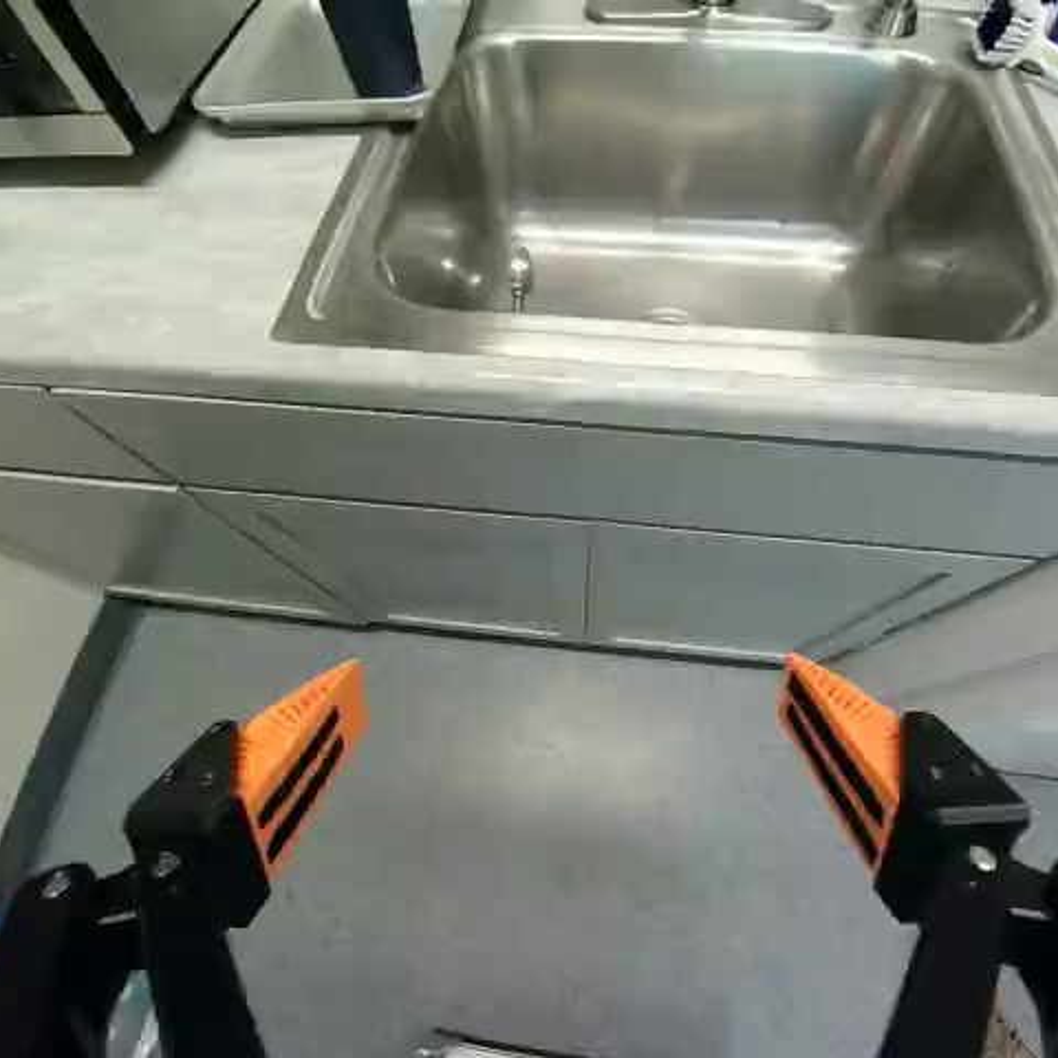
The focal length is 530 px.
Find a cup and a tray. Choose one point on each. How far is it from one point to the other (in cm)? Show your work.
Cup: pixel (373, 42), depth ~ 46.0 cm
Tray: pixel (281, 67), depth ~ 50.5 cm
Difference in the image plane ~ 11.1 cm
Depth difference = 50.5 - 46.0 = 4.5 cm
Straight-line distance = sqrt(difference in the image plane**2 + depth difference**2) = sqrt(11.1**2 + 4.5**2) = 12.0 cm
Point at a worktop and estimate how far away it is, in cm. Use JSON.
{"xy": [93, 243], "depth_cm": 43.9}
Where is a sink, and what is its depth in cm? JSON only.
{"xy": [724, 175], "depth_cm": 64.5}
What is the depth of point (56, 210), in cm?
46.0
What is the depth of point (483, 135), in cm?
60.8
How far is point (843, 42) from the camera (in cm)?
53.2
